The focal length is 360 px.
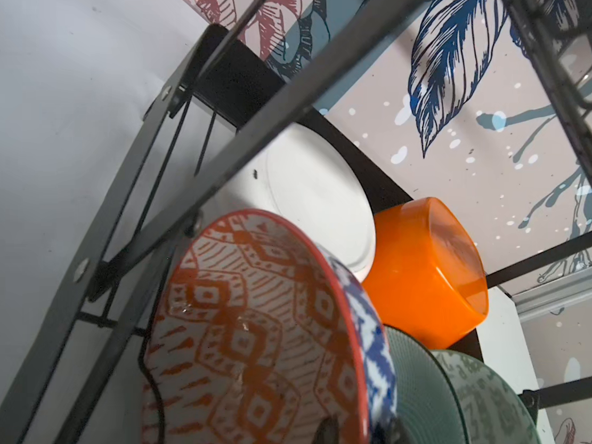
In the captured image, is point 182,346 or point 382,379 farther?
point 182,346

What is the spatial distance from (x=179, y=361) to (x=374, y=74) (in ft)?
1.154

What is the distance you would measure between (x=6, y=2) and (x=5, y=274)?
0.145m

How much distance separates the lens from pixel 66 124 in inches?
8.52

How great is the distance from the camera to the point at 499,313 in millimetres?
558

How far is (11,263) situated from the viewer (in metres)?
0.173

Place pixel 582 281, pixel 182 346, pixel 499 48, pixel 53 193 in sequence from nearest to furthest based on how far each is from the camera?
1. pixel 182 346
2. pixel 53 193
3. pixel 499 48
4. pixel 582 281

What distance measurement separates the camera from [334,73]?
6.5 centimetres

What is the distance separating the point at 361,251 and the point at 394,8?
0.164 metres

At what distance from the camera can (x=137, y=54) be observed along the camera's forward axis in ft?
0.889

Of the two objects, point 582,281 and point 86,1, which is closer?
point 86,1

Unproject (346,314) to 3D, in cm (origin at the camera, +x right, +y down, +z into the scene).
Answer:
(1.3, 2.1, 8.6)

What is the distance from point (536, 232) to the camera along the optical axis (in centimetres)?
55.4

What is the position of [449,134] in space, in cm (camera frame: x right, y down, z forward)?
(20.4, -10.8, 44.7)

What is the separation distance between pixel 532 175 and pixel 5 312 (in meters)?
0.562

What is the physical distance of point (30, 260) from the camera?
178 millimetres

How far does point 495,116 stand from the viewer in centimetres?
42.3
